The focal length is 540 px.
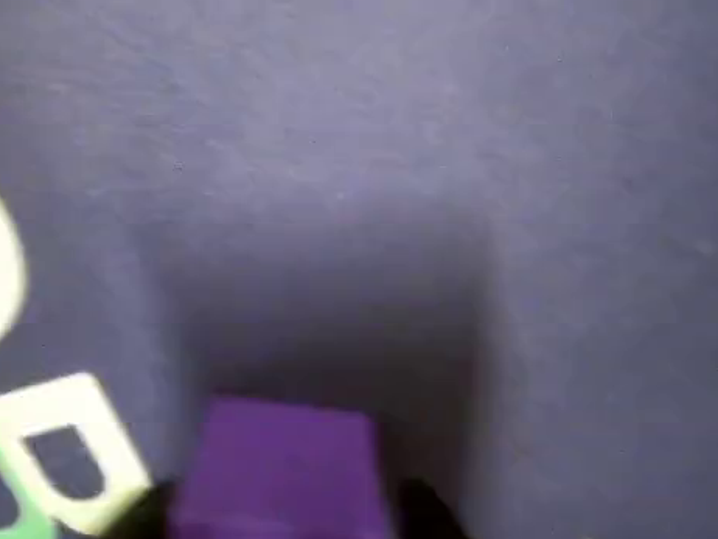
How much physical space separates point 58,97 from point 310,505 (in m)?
0.06

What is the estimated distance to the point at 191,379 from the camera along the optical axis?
78 mm

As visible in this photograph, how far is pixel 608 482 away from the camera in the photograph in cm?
8.9

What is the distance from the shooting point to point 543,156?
6.9 cm

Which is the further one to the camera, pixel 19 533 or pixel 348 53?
pixel 19 533

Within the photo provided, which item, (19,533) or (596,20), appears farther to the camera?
(19,533)

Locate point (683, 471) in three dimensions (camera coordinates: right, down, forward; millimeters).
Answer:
(52, 32, 89)

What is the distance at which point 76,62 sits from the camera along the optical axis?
2.46 inches

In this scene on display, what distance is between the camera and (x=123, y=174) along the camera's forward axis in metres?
0.07

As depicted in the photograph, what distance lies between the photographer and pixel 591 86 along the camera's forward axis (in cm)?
6.6

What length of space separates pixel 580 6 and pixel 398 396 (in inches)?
2.18

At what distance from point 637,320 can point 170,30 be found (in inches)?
2.84

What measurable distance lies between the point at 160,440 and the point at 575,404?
0.06m

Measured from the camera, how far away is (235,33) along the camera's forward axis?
62 mm

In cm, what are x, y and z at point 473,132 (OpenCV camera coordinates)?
(1.4, -1.7, 6.8)

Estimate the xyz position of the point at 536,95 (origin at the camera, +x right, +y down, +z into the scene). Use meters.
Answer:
(0.021, -0.021, 0.066)

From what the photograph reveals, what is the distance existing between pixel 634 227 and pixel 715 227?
1.1 cm

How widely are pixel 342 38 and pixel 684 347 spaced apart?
0.06 metres

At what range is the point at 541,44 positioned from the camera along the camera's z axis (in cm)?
6.4

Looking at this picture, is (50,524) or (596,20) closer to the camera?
(596,20)

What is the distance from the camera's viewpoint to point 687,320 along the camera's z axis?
0.258 ft
